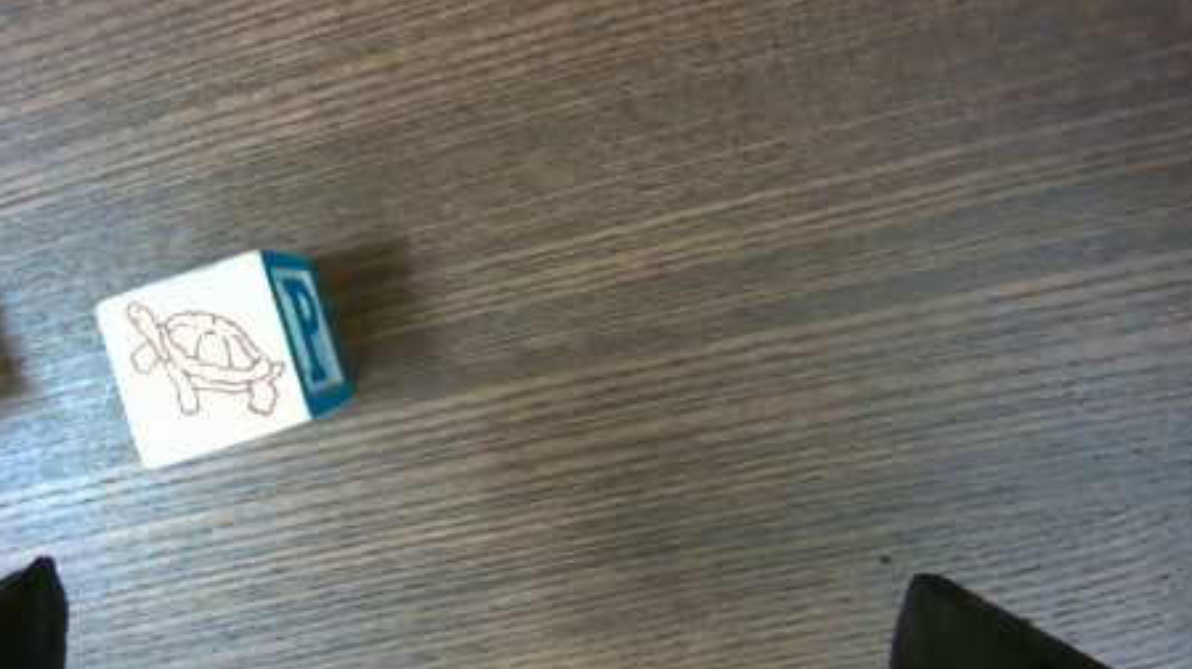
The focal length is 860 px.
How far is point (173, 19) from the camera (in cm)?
17.4
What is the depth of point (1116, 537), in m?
0.16
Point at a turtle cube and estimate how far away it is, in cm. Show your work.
Pixel: (219, 333)
Opposite edges: (196, 269), (251, 438)
Size in pixels = sqrt((251 - 196)**2 + (438 - 269)**2) = 178 px
True size ~ 2.9 cm
Distance from the camera = focal length * true size / size in pixels = 860 * 2.9 / 178 = 14.0 cm
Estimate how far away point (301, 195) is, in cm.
17.1
